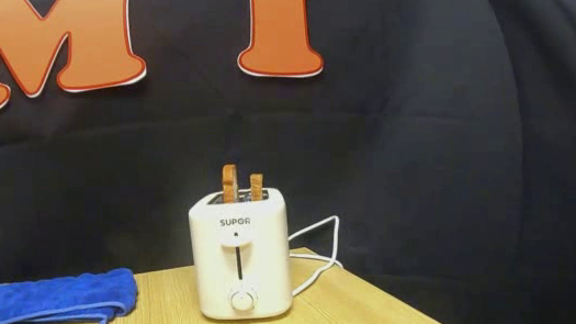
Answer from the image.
1. Estimate the distance between the camera and the point at (286, 196). Give it in cm. Reply in plain English.
Its depth is about 71.4 cm.
2. Which has the lower depth value, the point at (59, 237) or the cream toaster seen at (238, 255)? Reply in plain English.
The nearer one is the cream toaster seen at (238, 255).
3. Tell me: the point at (371, 125) or the folded blue towel seen at (40, 302), which is nearer the camera? Reply in plain English.
Pretty sure it's the folded blue towel seen at (40, 302).
4. What depth would a depth sensor at the camera report for the point at (514, 188), in cm? Reply in plain English.
Estimated at 58.7 cm.
5. Quick one: depth of the point at (10, 208), in cm? Reply in plain English.
Approximately 52.5 cm.
6. Let me check the distance from the cream toaster seen at (238, 255) to the folded blue towel seen at (40, 302). Give it in cm. Reply in plain English.
I'd say 35.5 cm.
7. How far off is the point at (25, 174) from whoever took this picture, in cm? Reply in plain English.
The camera is 53.5 cm from the point at (25, 174).
